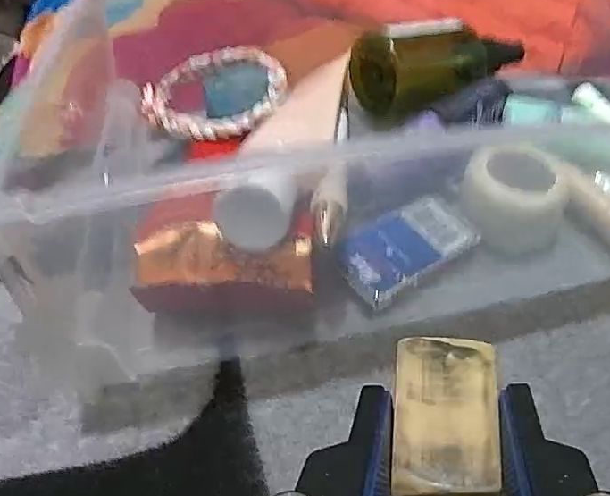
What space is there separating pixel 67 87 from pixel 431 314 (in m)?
0.14

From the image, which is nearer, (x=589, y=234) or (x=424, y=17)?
(x=589, y=234)

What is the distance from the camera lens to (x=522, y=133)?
12.2 cm

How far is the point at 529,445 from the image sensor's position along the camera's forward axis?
88mm

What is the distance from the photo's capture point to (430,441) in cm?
11.8

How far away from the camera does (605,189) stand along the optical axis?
0.14m

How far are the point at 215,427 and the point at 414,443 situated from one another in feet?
0.20

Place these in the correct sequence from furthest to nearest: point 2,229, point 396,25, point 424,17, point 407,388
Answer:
point 424,17, point 396,25, point 407,388, point 2,229

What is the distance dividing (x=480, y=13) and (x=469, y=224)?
0.552ft

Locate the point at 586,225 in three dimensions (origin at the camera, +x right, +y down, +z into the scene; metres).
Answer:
(0.085, -0.007, 0.151)

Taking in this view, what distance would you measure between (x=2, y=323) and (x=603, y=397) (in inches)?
7.94

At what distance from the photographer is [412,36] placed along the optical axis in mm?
226

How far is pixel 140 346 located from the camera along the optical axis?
0.15 meters

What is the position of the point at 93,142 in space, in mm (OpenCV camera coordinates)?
(-84, -40, 199)

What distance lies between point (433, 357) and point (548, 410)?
4.8cm

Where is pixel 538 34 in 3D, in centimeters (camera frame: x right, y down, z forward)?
(12.4, -12.1, 26.9)

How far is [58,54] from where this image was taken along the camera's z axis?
0.16 m

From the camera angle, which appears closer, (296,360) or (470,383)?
(470,383)

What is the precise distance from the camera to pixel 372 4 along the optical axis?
0.801 ft

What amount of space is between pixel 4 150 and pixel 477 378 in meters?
0.13

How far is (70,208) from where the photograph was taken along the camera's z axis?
109mm

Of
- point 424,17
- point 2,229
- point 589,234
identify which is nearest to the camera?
point 2,229

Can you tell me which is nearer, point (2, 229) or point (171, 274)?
point (2, 229)
